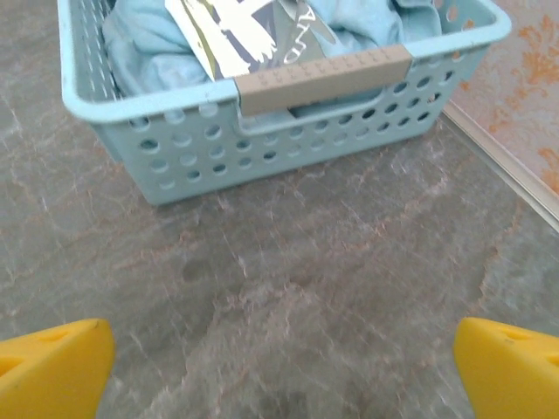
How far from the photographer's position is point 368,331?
167 millimetres

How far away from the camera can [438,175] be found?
0.721 ft

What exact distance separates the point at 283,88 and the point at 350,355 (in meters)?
0.125

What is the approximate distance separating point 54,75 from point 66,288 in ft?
0.599

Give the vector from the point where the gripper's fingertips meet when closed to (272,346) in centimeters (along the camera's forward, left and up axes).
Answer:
(6.9, 0.6, -3.1)

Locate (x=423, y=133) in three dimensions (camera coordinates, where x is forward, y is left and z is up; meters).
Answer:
(0.237, -0.098, 0.051)

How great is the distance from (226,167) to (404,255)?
0.110 m

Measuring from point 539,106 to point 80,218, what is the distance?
1.076 feet

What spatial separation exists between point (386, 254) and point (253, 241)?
74 mm

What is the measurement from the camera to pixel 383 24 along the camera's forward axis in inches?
7.38

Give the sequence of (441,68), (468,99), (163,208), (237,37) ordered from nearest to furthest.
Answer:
(441,68), (163,208), (237,37), (468,99)

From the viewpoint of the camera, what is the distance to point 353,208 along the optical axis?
205 mm

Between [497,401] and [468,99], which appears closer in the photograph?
[497,401]

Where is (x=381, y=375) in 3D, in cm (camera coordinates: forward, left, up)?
(15.7, -4.5, -7.8)

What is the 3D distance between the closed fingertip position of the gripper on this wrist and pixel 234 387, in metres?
0.079

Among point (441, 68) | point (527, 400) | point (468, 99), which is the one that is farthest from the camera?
point (468, 99)

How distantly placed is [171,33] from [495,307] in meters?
0.264

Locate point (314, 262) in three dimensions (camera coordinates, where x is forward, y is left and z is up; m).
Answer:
(0.186, -0.017, -0.030)

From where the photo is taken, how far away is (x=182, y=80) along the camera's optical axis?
0.216 metres

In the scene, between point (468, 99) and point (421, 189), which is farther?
point (468, 99)

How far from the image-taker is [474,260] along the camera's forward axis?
0.619 feet

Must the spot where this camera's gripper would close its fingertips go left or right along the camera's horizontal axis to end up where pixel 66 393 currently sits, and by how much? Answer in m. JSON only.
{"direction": "left", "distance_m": 0.048}

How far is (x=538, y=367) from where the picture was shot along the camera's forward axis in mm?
65

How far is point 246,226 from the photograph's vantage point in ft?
0.646

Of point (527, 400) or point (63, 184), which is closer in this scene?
point (527, 400)

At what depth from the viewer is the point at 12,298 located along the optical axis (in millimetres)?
172

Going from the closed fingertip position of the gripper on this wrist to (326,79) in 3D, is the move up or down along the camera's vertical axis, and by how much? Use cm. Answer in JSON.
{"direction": "up", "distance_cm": 8.9}
